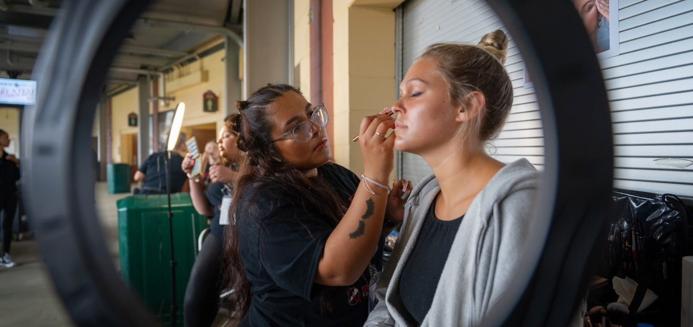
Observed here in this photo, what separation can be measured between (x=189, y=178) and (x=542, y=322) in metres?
2.40

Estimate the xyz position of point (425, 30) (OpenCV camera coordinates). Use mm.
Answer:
(457, -770, 2346)

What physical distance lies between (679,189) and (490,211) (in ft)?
3.51

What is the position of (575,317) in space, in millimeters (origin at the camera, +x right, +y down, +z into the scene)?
(236, 158, 417)

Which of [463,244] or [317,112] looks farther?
[317,112]

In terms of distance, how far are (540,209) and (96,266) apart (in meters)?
0.41

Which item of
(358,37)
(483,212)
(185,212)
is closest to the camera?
(483,212)

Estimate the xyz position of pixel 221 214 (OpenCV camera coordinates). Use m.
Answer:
(-0.64, 0.26, 2.10)

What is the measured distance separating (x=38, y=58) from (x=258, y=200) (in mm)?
650

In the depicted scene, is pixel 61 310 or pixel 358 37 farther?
pixel 358 37

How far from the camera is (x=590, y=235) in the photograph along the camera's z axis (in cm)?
38

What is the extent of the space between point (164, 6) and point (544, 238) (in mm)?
6313

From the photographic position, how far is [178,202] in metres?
3.17

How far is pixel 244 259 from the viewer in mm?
1080

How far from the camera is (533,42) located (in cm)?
35

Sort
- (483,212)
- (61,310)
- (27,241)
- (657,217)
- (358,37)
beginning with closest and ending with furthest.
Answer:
(61,310)
(483,212)
(657,217)
(358,37)
(27,241)

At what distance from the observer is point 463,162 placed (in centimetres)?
77

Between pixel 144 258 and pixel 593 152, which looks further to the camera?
pixel 144 258

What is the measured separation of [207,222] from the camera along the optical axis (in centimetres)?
329

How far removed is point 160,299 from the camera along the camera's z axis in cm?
294

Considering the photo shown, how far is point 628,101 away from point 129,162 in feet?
49.3

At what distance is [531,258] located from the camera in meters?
0.38

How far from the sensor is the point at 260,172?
115cm
